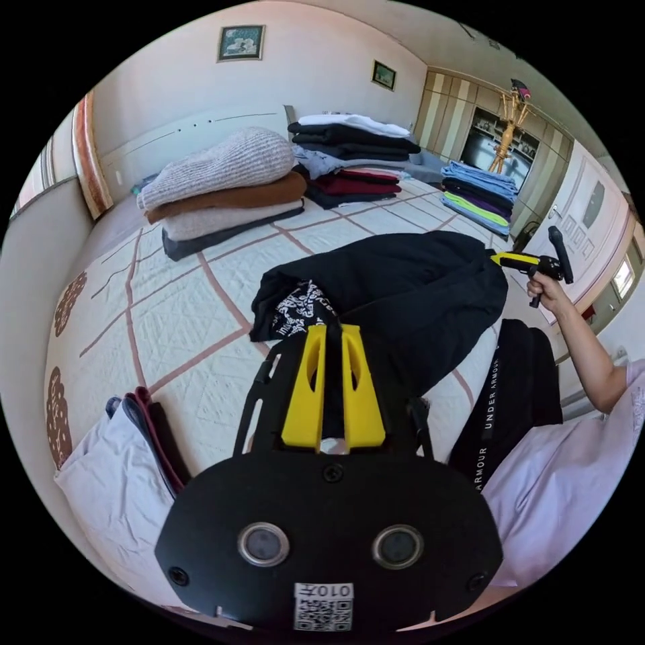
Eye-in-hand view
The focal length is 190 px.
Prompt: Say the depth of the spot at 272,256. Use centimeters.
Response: 43 centimetres

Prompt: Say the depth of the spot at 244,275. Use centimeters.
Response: 39 centimetres

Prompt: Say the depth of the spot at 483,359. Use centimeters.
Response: 33 centimetres

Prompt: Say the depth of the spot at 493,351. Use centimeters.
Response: 35 centimetres

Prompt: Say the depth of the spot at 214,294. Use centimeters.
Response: 36 centimetres

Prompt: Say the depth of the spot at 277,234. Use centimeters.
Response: 48 centimetres

